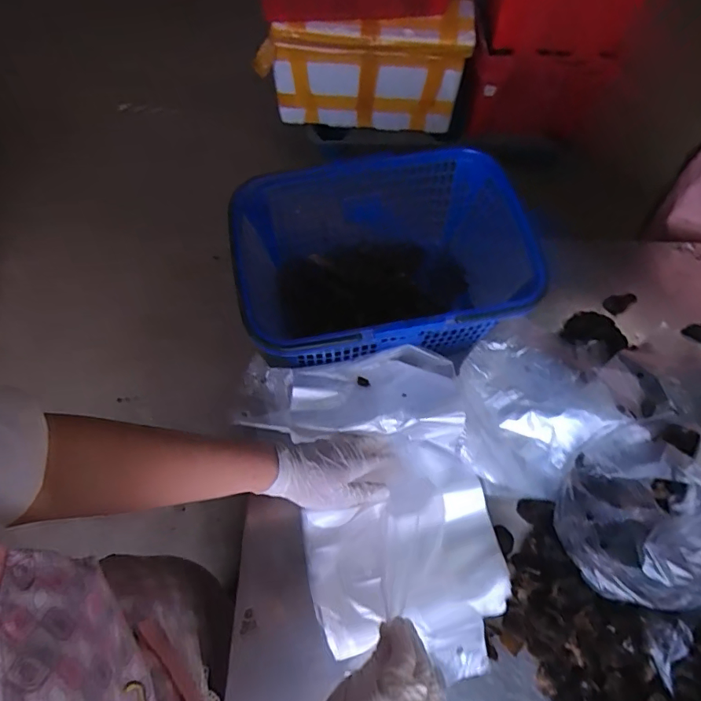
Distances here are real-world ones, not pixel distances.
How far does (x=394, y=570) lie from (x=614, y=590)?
235 mm

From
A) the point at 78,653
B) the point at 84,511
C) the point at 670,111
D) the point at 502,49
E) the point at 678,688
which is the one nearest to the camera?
the point at 78,653

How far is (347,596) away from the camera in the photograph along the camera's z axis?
486 millimetres

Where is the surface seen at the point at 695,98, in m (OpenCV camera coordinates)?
(1.271, -0.927, 1.797)

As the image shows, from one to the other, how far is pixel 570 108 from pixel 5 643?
6.400 feet

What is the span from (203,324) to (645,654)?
5.375 ft

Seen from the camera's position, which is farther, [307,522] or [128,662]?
[307,522]

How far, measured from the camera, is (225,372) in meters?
1.892

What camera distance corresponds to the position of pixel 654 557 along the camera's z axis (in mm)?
453

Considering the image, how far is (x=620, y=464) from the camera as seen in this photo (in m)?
0.498

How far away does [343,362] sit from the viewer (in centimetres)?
59.4

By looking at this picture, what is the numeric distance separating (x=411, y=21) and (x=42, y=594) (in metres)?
1.678

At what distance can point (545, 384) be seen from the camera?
0.611m

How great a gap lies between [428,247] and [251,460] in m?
0.425

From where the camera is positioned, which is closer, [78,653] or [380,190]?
[78,653]

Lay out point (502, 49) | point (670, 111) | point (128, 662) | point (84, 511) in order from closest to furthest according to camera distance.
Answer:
point (128, 662)
point (84, 511)
point (502, 49)
point (670, 111)

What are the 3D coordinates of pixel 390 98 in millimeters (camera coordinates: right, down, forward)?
(136, -844, 1636)

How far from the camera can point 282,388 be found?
579 millimetres

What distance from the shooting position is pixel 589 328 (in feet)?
2.228

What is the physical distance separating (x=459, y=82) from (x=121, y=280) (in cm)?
136.3

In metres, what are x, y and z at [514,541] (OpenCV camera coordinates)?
(0.196, 0.228, 0.583)

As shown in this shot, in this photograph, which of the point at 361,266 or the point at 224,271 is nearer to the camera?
the point at 361,266

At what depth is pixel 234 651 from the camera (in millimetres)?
541
